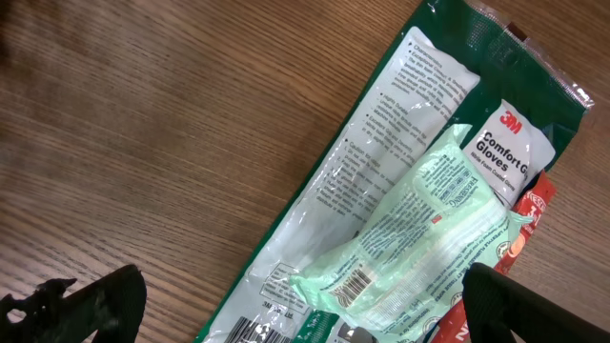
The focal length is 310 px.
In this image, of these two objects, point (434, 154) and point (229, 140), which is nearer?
point (434, 154)

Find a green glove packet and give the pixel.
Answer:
[381, 191]

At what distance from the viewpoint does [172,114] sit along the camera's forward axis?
0.179m

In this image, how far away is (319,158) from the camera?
7.59 inches

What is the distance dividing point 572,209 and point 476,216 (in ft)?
0.389

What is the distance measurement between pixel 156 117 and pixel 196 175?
40mm

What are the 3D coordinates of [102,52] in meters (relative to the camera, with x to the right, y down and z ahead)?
(-0.114, -0.067, 0.171)

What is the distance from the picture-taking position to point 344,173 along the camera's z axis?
0.583 ft

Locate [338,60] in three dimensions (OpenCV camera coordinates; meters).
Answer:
(0.020, -0.068, 0.189)

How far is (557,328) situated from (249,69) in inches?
6.83

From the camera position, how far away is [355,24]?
188 mm

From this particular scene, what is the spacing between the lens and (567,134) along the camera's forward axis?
0.209 metres

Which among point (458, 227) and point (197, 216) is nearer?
point (458, 227)

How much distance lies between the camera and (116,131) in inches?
6.92

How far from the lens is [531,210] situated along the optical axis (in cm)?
20.0

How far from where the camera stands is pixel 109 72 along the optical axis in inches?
6.79

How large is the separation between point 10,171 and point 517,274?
32.8 cm

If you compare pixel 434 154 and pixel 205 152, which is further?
pixel 205 152
